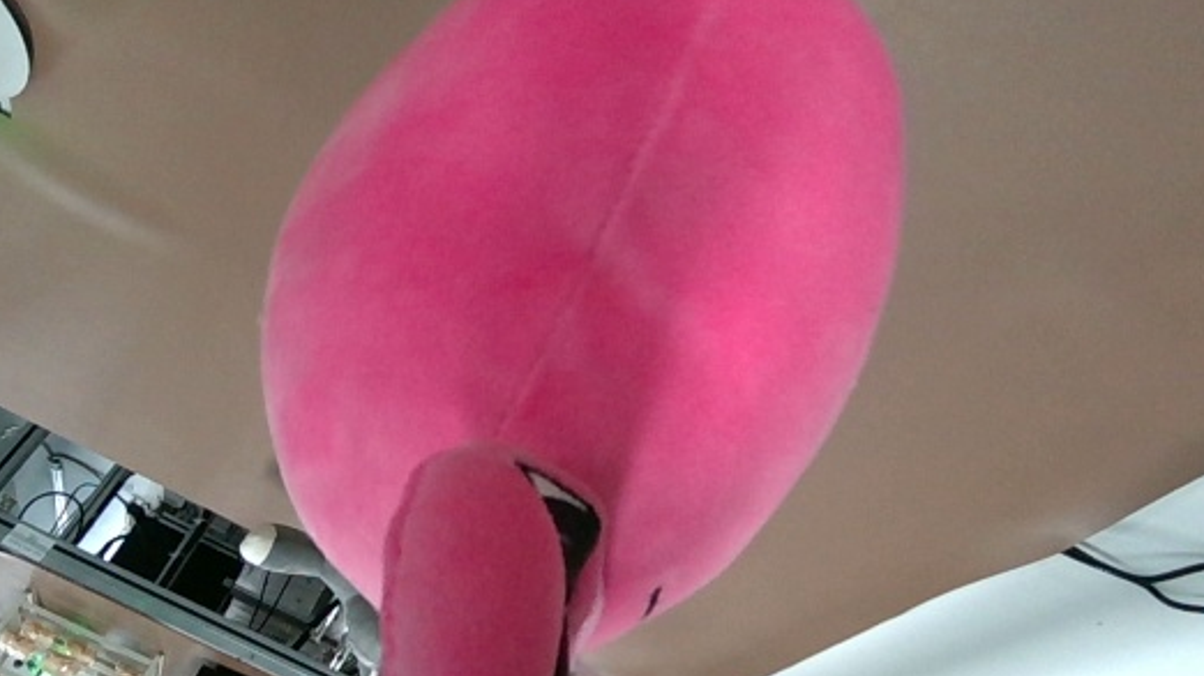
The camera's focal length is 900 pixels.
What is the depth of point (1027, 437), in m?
0.699
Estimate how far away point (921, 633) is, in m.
0.959
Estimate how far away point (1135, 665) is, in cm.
89.0
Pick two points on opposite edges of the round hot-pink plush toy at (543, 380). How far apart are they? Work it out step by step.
True span ≈ 13.2 cm
Edges: (291, 209), (759, 526)
Span in the image = √((759 − 291)² + (526 − 209)²) = 565 px
